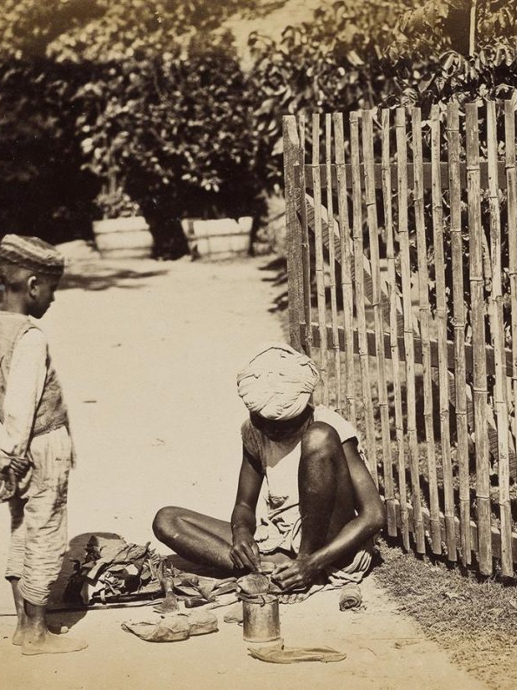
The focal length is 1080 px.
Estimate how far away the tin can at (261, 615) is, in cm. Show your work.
Edges: (261, 594), (261, 643)
Physical size ≈ 21.6 cm
Apparent size = 643 - 594 = 49 px
Depth = focal length × physical size / apparent size = 1080 × 21.6 / 49 = 476.1 cm
